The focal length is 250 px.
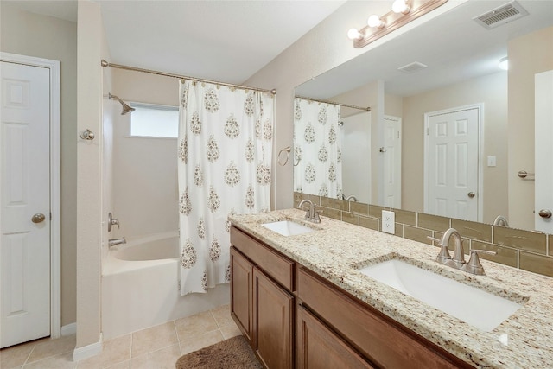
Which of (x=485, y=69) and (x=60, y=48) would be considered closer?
(x=485, y=69)

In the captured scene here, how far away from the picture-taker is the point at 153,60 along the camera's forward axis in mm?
2541

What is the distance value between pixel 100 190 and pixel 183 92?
975mm

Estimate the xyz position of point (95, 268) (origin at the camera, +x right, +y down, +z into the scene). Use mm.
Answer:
(-1234, 571, 1703)

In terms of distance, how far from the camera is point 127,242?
267 centimetres

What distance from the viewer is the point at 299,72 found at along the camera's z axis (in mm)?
2131

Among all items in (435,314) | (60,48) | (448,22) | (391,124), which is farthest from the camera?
(60,48)

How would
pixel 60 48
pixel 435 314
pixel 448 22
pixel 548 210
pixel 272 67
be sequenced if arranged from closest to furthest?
pixel 435 314 → pixel 548 210 → pixel 448 22 → pixel 60 48 → pixel 272 67

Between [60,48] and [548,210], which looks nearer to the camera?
[548,210]

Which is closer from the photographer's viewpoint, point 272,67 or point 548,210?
point 548,210

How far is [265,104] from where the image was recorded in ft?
7.89

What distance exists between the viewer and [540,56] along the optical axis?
911 millimetres

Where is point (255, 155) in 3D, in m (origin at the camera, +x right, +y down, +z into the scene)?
(-0.20, -0.27, 2.36)

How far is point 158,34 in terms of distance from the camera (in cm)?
206

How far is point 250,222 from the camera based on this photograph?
172 centimetres

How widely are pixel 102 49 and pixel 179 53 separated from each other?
2.40ft

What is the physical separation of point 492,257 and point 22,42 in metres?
3.01

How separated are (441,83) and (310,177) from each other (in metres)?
1.11

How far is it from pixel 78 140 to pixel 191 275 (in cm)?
129

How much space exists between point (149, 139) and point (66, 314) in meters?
1.81

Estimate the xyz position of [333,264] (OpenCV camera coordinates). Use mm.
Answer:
(223, 309, 970)

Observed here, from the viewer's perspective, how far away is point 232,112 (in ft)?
7.34

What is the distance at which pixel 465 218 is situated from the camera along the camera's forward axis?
1101 mm
